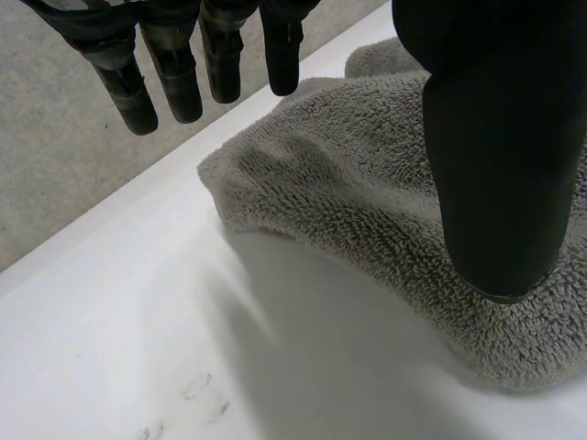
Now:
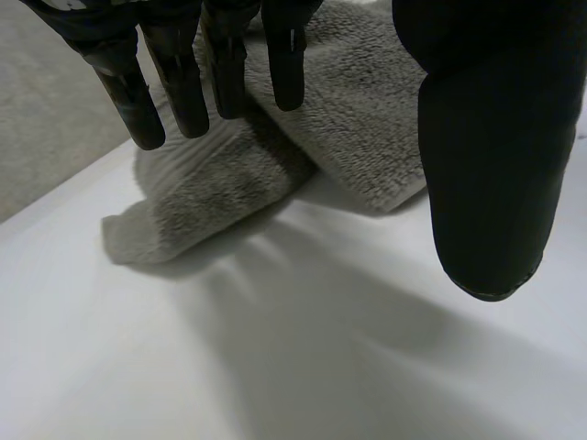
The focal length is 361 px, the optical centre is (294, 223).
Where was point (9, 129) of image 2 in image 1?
[116, 113]
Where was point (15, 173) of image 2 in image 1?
[119, 152]
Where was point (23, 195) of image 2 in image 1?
[125, 172]
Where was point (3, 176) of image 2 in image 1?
[110, 154]
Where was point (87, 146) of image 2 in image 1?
[178, 128]
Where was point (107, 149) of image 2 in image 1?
[195, 131]
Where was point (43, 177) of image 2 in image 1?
[141, 156]
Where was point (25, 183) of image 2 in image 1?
[127, 161]
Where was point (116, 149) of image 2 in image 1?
[203, 131]
